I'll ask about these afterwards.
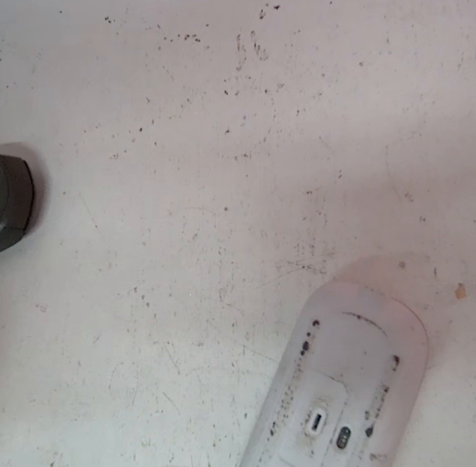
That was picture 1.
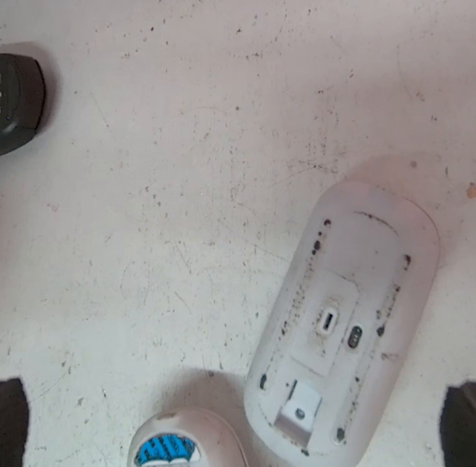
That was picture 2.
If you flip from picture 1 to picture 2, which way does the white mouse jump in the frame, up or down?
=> up
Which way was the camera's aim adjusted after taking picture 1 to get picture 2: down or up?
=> down
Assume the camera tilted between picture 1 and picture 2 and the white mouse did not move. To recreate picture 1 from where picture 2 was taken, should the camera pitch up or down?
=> up
